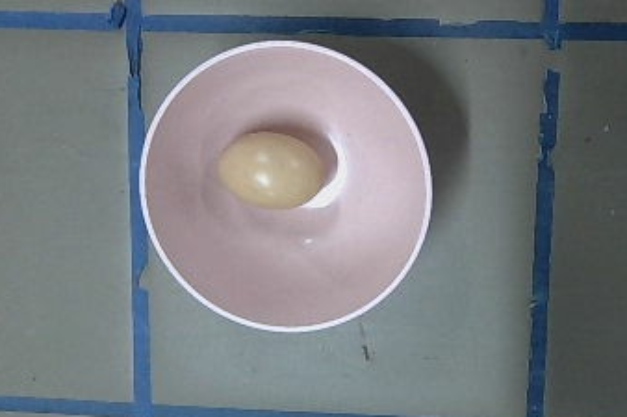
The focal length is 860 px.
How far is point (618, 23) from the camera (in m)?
0.479
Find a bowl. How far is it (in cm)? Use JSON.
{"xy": [308, 265], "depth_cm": 49.4}
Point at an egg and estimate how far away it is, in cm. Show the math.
Pixel: (271, 171)
Edge pixels: (217, 170), (323, 170)
Size in pixels = 323 − 217 = 106 px
True size ≈ 5.8 cm
Depth = focal length × true size ÷ size in pixels = 860 × 5.8 ÷ 106 = 47.1 cm
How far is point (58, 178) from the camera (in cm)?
51.4
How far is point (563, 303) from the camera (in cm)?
50.5
